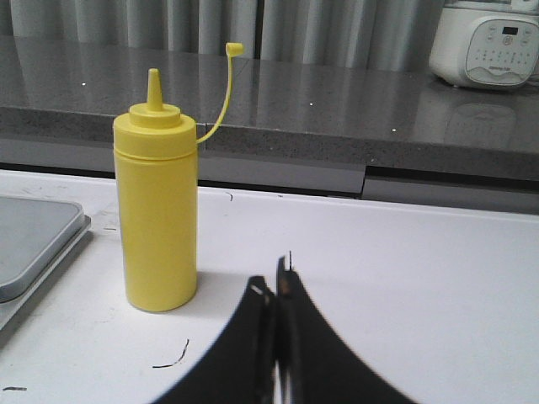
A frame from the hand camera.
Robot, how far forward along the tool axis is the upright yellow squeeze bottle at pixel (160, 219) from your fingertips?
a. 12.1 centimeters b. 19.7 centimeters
b

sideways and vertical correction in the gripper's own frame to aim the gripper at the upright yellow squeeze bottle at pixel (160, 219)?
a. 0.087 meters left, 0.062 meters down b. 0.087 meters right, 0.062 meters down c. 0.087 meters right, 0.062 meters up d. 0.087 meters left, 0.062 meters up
a

